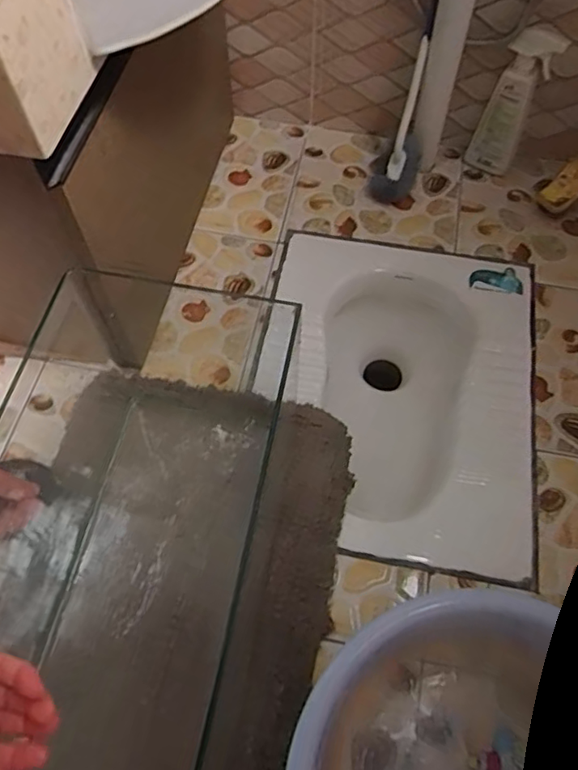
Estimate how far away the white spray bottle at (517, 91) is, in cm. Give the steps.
Edges: (548, 26), (477, 170)
Real span ≈ 27.3 cm
Span in the image = sqrt((548 - 477)^2 + (170 - 26)^2) = 161 px
Focal length ≈ 580 px
Depth = focal length * real span / span in the image = 580 * 27.3 / 161 = 98.3 cm
